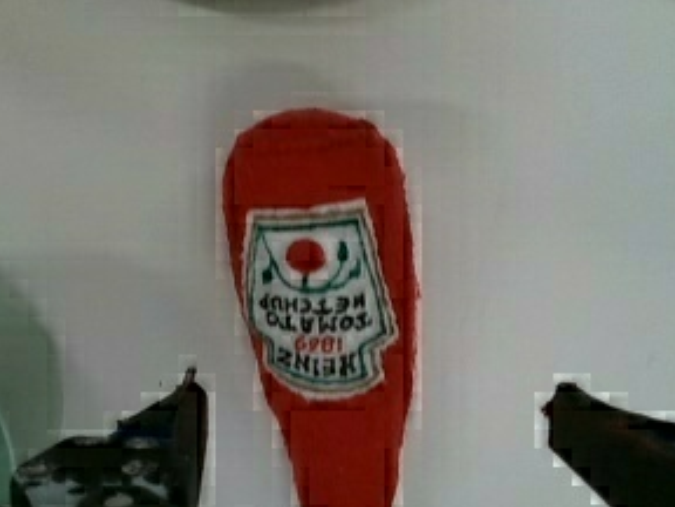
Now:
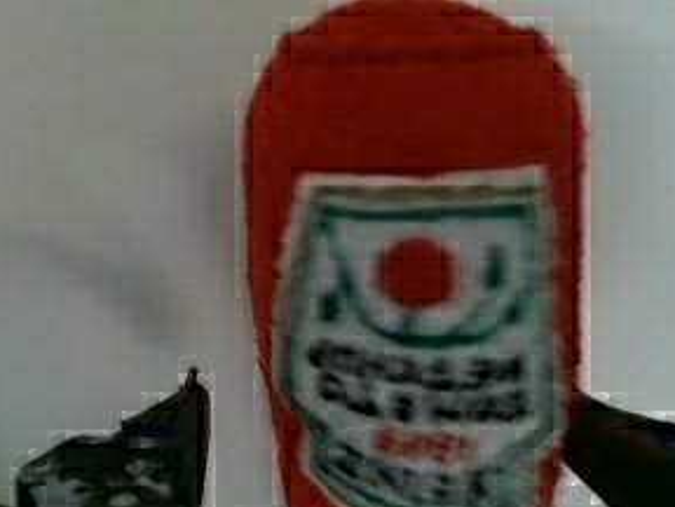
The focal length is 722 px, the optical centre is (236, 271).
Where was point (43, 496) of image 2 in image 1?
on the gripper
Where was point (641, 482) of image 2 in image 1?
on the gripper
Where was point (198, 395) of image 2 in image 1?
on the gripper
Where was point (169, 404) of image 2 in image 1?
on the gripper
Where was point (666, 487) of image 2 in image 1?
on the gripper
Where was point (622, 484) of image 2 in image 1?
on the gripper
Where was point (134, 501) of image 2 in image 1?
on the gripper
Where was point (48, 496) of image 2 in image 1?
on the gripper
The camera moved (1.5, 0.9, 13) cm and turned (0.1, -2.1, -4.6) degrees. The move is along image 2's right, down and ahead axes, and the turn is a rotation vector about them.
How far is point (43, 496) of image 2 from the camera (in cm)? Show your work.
Match in image 1: it moves with the camera, so can't triangulate
Estimated depth ~ 11.0 cm
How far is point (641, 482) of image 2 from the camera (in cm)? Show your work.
Match in image 1: it moves with the camera, so can't triangulate
Estimated depth ~ 13.4 cm
